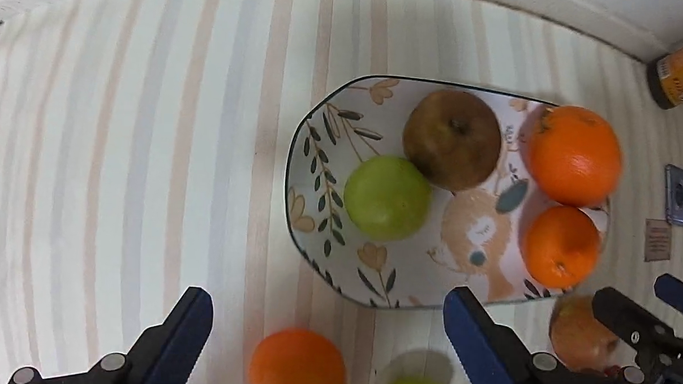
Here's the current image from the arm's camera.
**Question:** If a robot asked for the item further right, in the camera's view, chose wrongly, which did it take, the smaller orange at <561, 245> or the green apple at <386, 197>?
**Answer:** The green apple

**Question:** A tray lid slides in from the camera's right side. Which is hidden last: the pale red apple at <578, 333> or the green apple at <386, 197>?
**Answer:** The green apple

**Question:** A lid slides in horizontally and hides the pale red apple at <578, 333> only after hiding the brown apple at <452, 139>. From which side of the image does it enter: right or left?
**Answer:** Left

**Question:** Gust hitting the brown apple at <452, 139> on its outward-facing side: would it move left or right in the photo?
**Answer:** Left

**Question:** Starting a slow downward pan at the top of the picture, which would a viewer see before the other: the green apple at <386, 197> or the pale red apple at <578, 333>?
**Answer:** The green apple

